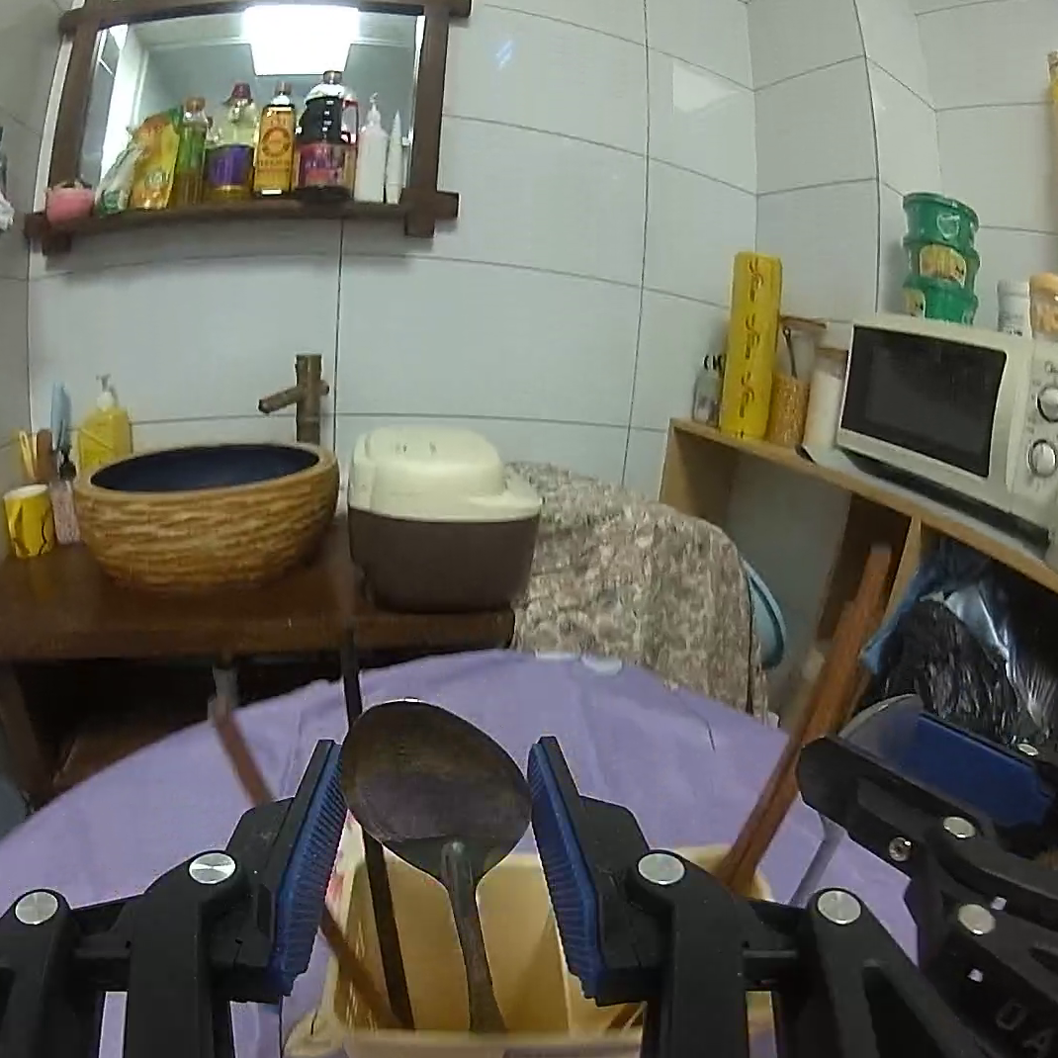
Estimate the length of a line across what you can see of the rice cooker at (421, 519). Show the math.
Physical span ≈ 21.8 cm
Endpoints: (348, 519), (538, 519)
Span in pixels = 538 - 348 = 190 px
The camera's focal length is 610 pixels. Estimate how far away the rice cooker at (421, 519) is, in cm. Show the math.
Depth = focal length · physical span / span in pixels = 610 · 21.8 / 190 = 70.0 cm
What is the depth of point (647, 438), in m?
1.197
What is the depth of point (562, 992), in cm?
17.8
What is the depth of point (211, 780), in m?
0.414
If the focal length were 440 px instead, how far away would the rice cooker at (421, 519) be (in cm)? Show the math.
Depth = focal length · physical span / span in pixels = 440 · 21.8 / 190 = 50.5 cm
